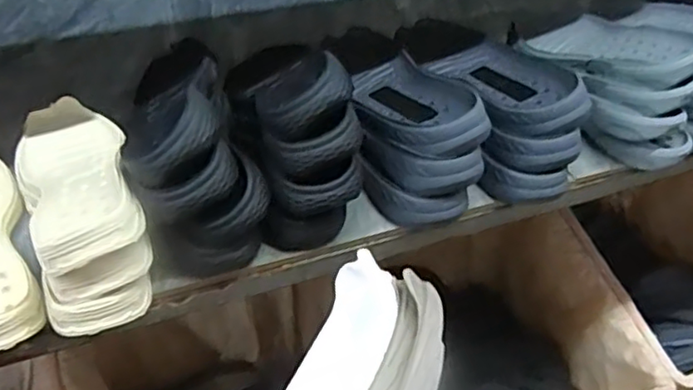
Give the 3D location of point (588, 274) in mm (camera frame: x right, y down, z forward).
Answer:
(454, 149, 1196)

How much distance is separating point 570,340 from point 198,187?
949mm

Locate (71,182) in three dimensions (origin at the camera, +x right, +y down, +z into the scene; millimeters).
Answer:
(-264, -11, 609)

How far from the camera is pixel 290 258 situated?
62.9 cm

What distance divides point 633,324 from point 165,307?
0.864 metres

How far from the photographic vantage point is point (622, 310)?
3.736 feet

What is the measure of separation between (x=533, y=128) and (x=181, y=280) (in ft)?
1.244

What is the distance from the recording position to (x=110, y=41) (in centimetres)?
96.7

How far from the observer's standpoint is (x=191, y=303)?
2.000ft

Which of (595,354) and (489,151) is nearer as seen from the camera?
(489,151)

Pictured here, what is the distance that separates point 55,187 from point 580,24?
681 millimetres

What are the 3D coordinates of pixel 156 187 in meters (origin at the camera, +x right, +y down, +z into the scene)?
(-0.157, -0.006, 0.524)

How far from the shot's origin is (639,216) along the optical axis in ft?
5.460

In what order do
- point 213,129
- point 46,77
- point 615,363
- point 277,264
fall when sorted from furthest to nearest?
point 615,363, point 46,77, point 277,264, point 213,129

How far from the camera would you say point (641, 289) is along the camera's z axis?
1385 mm

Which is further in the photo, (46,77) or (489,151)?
(46,77)

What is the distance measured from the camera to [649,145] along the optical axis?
73.2cm

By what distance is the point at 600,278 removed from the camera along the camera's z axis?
118.0 centimetres

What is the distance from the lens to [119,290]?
0.521m

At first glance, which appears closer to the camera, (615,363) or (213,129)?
(213,129)

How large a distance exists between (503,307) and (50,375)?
3.117 ft

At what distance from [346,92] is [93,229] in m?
0.238

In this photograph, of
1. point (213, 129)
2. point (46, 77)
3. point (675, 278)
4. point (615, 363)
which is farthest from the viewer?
point (675, 278)
